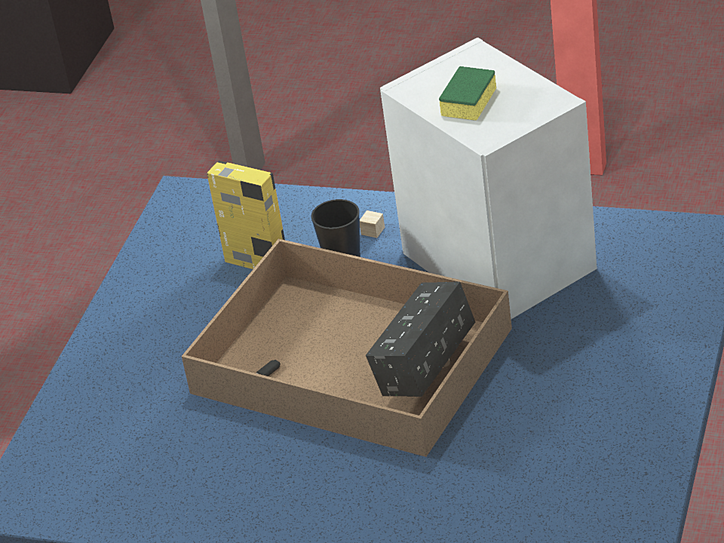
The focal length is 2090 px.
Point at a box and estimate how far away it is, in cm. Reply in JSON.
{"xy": [421, 339], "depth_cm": 303.2}
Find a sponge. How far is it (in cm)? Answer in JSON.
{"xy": [467, 93], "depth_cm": 308.5}
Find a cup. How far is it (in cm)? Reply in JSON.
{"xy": [338, 226], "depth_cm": 335.0}
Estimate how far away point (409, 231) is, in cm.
331.7
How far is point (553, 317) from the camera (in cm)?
320.5
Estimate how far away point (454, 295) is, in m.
3.110
